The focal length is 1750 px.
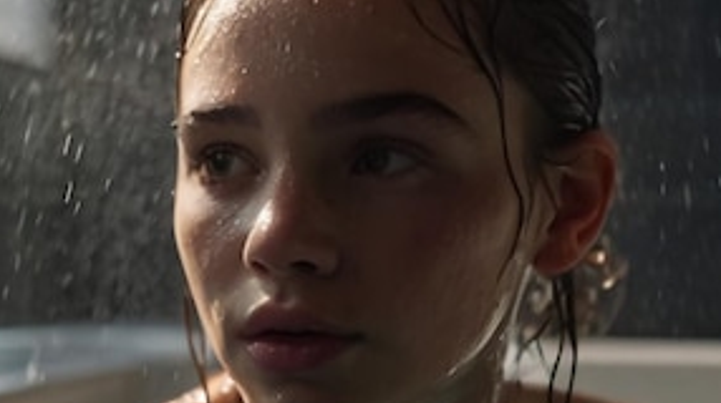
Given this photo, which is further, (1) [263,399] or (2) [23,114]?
(2) [23,114]

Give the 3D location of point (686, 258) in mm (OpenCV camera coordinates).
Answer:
(277, 49, 1520)

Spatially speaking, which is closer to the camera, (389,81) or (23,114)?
(389,81)

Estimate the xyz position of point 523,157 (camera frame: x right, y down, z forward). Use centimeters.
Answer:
(7, -2, 82)

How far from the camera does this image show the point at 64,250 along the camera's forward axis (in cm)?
106

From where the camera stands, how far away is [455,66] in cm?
77

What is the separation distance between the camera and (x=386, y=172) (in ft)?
2.44

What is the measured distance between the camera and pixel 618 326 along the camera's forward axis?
1636mm

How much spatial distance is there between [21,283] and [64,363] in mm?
78

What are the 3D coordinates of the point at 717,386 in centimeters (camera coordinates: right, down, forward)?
(33, 17, 164)

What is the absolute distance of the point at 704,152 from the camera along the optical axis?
166 cm

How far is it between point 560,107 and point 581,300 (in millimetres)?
288

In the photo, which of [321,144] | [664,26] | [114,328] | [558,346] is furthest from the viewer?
[664,26]

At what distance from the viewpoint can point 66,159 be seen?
1028 mm

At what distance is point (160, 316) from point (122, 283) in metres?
0.08

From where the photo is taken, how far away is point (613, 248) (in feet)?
4.51

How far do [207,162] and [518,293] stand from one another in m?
0.19

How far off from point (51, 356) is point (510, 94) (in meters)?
0.59

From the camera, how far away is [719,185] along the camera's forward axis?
1.75 m

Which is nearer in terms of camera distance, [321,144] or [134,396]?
[321,144]

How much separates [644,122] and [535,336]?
0.38 metres

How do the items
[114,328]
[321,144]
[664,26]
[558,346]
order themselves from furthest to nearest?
[664,26] → [114,328] → [558,346] → [321,144]

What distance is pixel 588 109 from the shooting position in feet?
2.89
